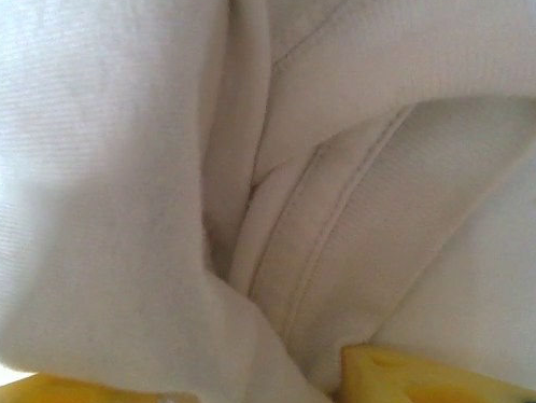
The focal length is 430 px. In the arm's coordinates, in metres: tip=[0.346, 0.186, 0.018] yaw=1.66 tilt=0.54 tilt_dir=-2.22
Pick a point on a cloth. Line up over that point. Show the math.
Cloth: pixel (184, 163)
Where the gripper would land: (244, 362)
Error right in the picture ≈ 0.003 m
Error up in the picture ≈ 0.044 m
Picture right, in the arm's axes = (cos(yaw), sin(yaw)) = (cos(1.66), sin(1.66)) = (-0.089, 0.996)
Picture up, in the arm's axes = (-sin(yaw), cos(yaw)) = (-0.996, -0.089)
Move = error right × picture right + error up × picture up = 0.003 × (-0.089, 0.996) + 0.044 × (-0.996, -0.089) = (-0.044, -0.001) m
Goal = tip + move = (0.346, 0.186) + (-0.044, -0.001) = (0.302, 0.185) m
Distance to move = √((-0.044)² + (-0.001)²) = 0.044 m
Lined up to begin with (within 0.02 m)? 0.044 ≥ 0.02, so no
